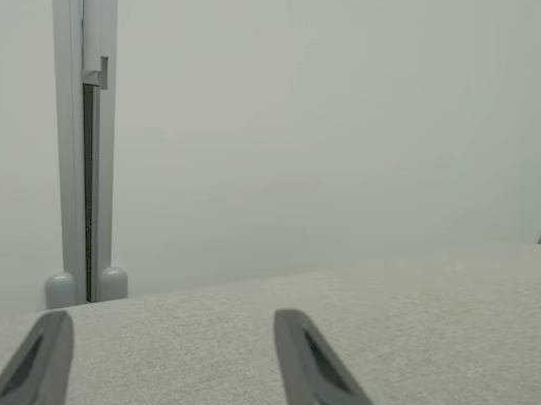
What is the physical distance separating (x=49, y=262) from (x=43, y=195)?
92 millimetres

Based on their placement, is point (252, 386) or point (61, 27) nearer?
point (252, 386)

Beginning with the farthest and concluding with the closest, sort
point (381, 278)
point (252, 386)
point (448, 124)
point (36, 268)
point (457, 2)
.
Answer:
point (448, 124) → point (457, 2) → point (36, 268) → point (381, 278) → point (252, 386)

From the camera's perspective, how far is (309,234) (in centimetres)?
85.0

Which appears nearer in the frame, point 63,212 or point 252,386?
point 252,386

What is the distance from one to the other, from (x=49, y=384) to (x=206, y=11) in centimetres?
62.3

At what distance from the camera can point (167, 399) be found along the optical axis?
23.6 centimetres

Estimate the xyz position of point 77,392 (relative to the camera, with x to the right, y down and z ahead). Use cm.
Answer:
(-9.5, 9.4, 23.3)

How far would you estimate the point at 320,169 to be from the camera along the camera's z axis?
81.6 cm

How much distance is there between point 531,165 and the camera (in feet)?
3.59

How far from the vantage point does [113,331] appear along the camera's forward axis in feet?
0.99

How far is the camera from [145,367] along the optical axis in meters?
0.26

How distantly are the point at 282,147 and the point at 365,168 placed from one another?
0.17 m

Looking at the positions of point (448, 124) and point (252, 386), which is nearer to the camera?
point (252, 386)

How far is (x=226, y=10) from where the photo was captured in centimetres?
65.6

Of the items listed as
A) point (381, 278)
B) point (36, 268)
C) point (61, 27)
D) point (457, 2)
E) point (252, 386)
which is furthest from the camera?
point (457, 2)

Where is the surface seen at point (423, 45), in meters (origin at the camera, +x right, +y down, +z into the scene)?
(0.223, -0.226, 0.842)

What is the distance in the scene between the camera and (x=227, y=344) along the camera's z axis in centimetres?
29.8

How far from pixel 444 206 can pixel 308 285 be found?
66.0 centimetres

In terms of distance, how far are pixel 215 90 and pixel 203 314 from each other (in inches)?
15.96

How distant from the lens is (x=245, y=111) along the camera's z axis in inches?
28.14

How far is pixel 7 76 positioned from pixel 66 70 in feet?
0.21

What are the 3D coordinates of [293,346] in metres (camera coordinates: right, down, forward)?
(0.005, 0.027, 0.092)
